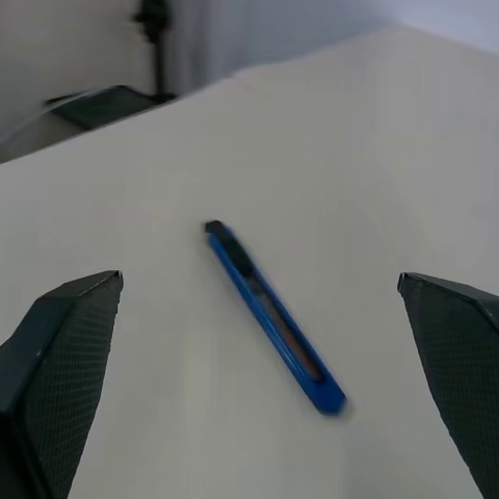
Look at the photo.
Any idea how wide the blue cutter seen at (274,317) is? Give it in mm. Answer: Approx. 14 mm.
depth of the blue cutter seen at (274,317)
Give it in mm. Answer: Approx. 197 mm.
